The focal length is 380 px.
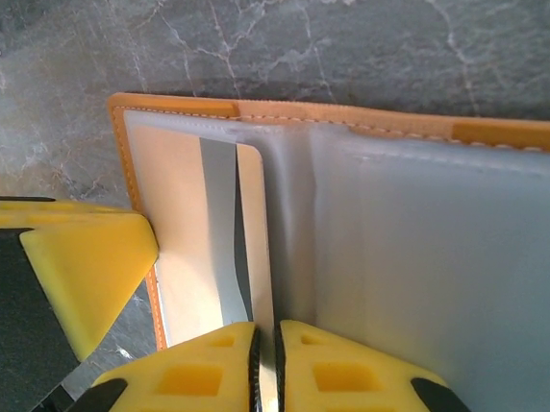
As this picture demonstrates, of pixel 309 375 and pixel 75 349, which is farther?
pixel 75 349

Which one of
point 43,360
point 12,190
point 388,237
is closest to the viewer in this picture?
point 388,237

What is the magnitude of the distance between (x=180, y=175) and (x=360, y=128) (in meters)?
0.052

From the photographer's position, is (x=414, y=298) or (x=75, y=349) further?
(x=75, y=349)

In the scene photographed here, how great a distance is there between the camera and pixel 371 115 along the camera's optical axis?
6.4 centimetres

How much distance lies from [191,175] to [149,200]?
0.028 meters

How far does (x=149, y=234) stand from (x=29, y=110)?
10.0 centimetres

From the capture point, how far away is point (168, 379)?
0.220ft

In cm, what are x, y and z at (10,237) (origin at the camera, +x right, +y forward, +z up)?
(-5.8, 8.0, -0.7)

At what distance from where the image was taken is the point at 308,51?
69mm

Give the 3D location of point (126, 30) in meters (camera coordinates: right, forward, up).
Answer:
(-0.041, 0.100, 0.048)

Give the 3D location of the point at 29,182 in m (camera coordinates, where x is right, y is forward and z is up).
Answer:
(-0.134, 0.200, 0.013)

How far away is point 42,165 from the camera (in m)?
0.178

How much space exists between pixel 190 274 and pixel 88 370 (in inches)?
8.64

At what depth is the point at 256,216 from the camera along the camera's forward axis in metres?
0.080

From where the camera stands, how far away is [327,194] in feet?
0.228

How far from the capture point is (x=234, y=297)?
0.100 metres

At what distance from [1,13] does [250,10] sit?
0.437 ft

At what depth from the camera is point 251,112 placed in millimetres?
79

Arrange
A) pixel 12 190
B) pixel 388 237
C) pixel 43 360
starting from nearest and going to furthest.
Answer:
1. pixel 388 237
2. pixel 43 360
3. pixel 12 190

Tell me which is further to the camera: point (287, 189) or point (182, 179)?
point (182, 179)

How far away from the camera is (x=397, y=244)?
0.064 m
